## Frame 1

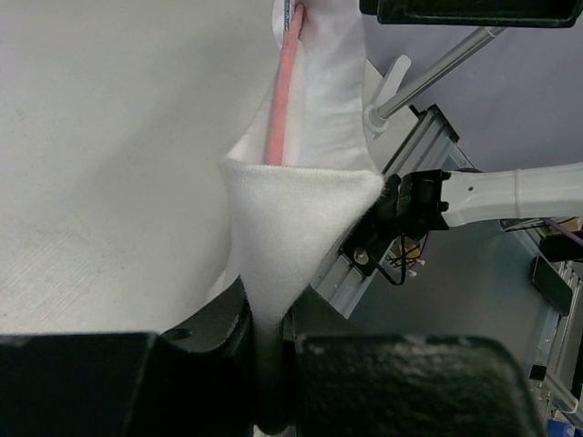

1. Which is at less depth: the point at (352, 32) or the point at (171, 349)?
Looking at the point at (352, 32) and the point at (171, 349), what sits nearer the lens is the point at (171, 349).
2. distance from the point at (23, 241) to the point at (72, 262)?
The estimated distance from the point at (72, 262) to the point at (23, 241) is 2.1in.
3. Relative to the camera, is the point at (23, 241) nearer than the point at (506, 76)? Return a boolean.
true
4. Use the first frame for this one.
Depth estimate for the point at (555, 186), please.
The z-distance from the camera to the point at (555, 186) is 15.8in.
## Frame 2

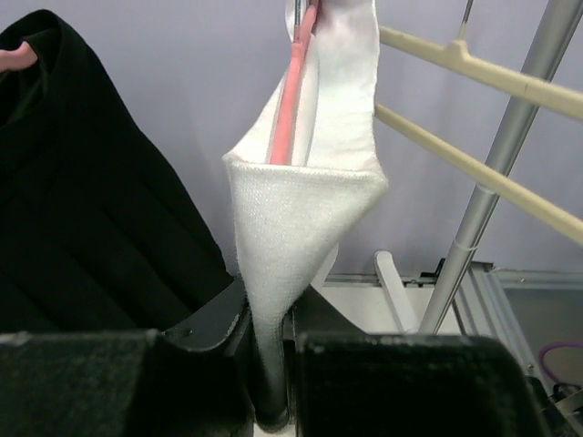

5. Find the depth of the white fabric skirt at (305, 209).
The camera sees the white fabric skirt at (305, 209) at a depth of 3.5in.
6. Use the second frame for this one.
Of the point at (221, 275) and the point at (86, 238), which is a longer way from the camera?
Of the two, the point at (221, 275) and the point at (86, 238), the farther is the point at (221, 275).
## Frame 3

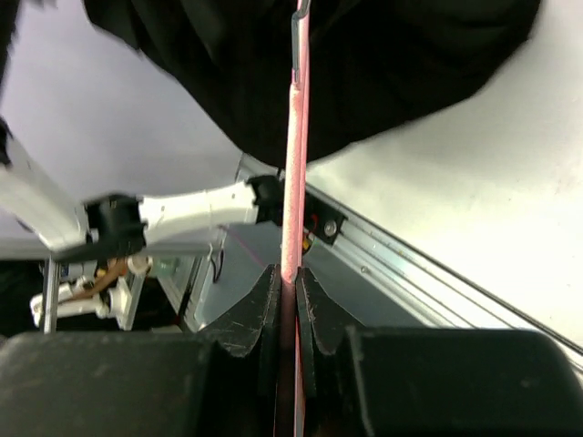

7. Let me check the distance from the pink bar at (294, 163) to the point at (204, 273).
The actual distance between the pink bar at (294, 163) and the point at (204, 273) is close to 38.3in.
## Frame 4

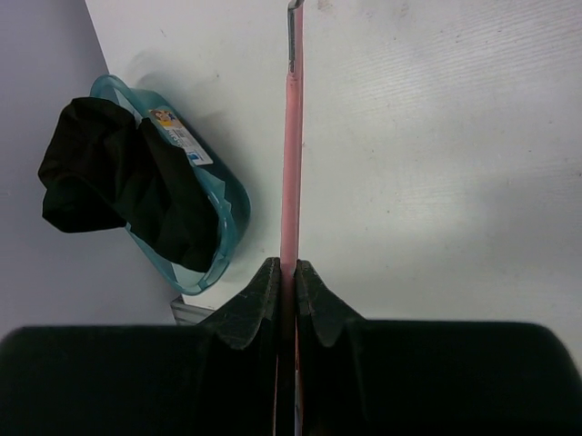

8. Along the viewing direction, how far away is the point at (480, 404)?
From the lens, the point at (480, 404) is about 1.1in away.
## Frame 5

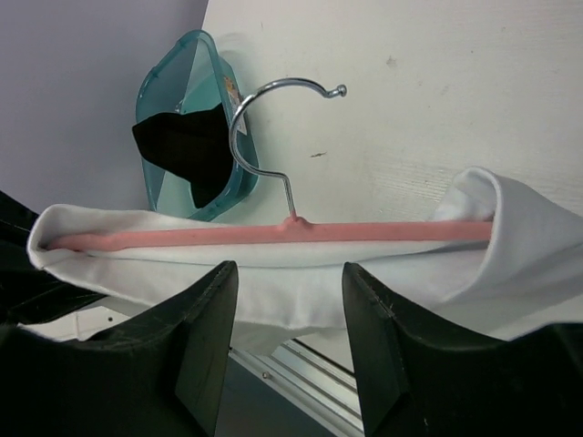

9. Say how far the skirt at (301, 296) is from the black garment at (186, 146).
A string stretched from the skirt at (301, 296) to the black garment at (186, 146) would measure 18.1in.
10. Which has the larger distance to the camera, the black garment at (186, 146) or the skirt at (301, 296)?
Between the skirt at (301, 296) and the black garment at (186, 146), the one that lies farther from the camera is the black garment.
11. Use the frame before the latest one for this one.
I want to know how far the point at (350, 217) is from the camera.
The photo places the point at (350, 217) at a depth of 18.3in.
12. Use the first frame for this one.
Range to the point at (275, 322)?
Relative to the camera, the point at (275, 322) sits at a depth of 3.4in.
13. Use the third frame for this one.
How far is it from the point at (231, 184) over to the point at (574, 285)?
As the crow flies, the point at (231, 184) to the point at (574, 285) is 30.1in.
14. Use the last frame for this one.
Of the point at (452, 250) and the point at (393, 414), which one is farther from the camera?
Given the point at (393, 414) and the point at (452, 250), the farther one from the lens is the point at (452, 250).
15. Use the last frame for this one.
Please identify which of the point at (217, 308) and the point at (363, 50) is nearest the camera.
Of the point at (217, 308) and the point at (363, 50), the camera is closer to the point at (217, 308).
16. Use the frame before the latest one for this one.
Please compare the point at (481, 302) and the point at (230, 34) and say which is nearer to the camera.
From the camera's viewpoint, the closer of the point at (481, 302) and the point at (230, 34) is the point at (481, 302).
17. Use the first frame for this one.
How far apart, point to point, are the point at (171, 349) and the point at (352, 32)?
In the real scene, the point at (171, 349) and the point at (352, 32) are separated by 9.9in, point to point.
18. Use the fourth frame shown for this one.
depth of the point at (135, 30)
The point at (135, 30) is at a depth of 23.8in.
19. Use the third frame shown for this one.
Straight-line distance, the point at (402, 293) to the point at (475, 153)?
Between the point at (402, 293) and the point at (475, 153), the distance is 9.4in.
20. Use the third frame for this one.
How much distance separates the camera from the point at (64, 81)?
The estimated depth of the point at (64, 81) from the camera is 25.4in.
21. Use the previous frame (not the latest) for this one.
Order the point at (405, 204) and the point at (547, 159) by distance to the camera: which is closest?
Between the point at (405, 204) and the point at (547, 159), the one closer to the camera is the point at (547, 159).
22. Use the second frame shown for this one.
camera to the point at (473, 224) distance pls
Measured from the camera, the point at (473, 224) is 13.1in away.
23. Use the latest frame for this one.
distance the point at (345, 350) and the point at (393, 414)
The vector from the point at (345, 350) to the point at (393, 414) has a length of 18.2in.
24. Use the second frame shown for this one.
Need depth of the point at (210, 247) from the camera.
The depth of the point at (210, 247) is 18.7in.
